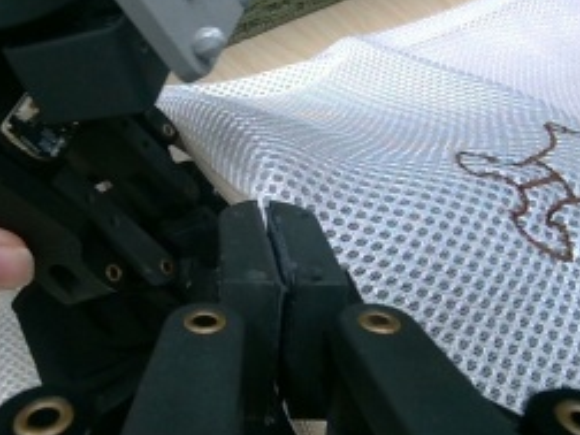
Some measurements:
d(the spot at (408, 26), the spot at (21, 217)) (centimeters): 31.8
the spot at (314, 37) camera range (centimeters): 35.8
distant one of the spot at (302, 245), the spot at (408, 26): spot at (408, 26)
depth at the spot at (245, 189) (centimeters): 17.1
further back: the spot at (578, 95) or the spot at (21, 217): spot at (578, 95)
